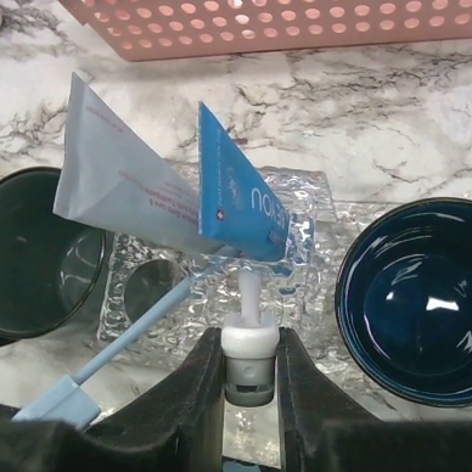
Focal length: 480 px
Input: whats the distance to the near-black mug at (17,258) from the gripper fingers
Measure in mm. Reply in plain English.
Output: That's about 204 millimetres.
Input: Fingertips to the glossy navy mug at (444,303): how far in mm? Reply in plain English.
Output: That's about 165 millimetres.
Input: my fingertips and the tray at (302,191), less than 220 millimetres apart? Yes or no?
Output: yes
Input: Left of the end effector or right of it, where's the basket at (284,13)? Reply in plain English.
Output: Right, that's it.
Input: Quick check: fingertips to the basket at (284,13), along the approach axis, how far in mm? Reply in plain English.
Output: Close to 231 millimetres.
